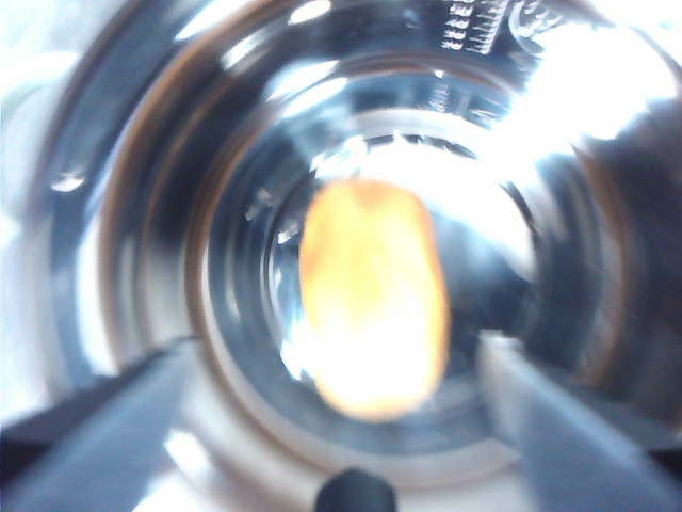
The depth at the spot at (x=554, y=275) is 22 cm.
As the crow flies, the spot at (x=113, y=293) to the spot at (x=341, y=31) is 13 cm.
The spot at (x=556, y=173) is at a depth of 21 cm.
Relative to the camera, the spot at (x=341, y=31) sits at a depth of 19 cm.
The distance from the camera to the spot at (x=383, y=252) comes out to 16 cm.
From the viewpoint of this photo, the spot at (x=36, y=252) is 15 cm away.
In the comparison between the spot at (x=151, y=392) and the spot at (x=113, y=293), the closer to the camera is the spot at (x=151, y=392).
